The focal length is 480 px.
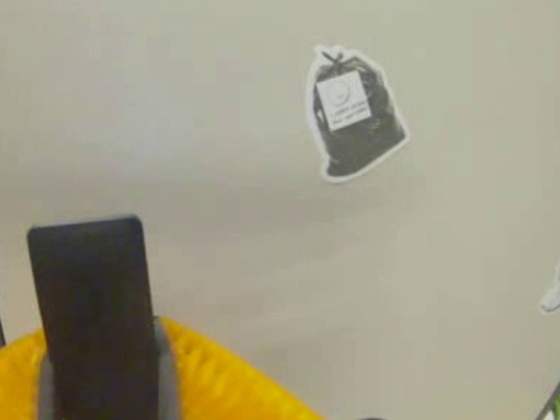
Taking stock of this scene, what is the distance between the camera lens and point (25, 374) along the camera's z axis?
0.344ft

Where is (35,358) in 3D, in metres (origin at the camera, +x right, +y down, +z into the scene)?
(-0.062, 0.050, 0.113)

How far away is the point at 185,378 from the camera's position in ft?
0.376

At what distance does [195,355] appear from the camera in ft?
0.416

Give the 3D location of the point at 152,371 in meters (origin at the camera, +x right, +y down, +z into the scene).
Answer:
(-0.032, 0.053, 0.124)

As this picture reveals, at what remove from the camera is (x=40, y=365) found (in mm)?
111

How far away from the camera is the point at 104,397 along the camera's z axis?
0.396ft

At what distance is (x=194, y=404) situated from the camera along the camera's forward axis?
104 mm

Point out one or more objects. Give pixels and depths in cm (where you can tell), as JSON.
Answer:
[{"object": "bag-shaped sticker", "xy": [354, 114]}, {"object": "flat black rectangular handle", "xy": [89, 350], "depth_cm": 11.7}]

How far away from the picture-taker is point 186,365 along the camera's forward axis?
122mm

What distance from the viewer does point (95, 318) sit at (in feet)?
0.384
